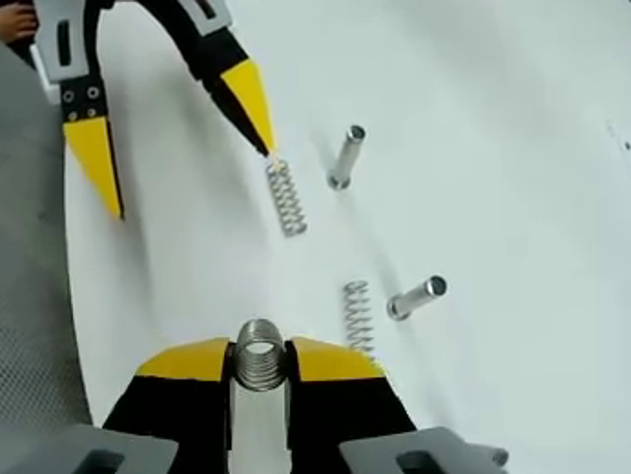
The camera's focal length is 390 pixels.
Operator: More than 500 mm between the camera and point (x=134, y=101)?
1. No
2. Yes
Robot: 1
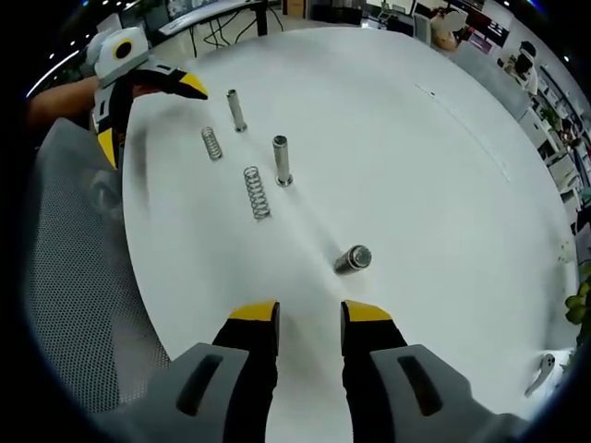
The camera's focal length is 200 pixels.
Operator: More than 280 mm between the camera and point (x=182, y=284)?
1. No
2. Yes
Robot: 1
